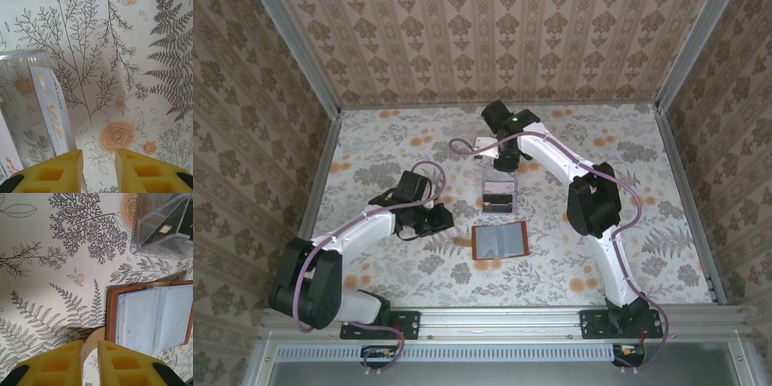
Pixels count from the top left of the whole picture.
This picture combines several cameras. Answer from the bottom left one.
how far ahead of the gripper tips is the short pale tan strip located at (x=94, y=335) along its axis About 5.5 centimeters along the axis.
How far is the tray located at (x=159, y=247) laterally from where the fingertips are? Estimate: 7.1 centimeters to the right.
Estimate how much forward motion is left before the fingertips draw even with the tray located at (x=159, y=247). Still 9.3 centimeters.
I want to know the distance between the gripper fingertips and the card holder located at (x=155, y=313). roughly 13.2 centimeters
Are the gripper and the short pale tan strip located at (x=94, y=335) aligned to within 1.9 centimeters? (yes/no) No.
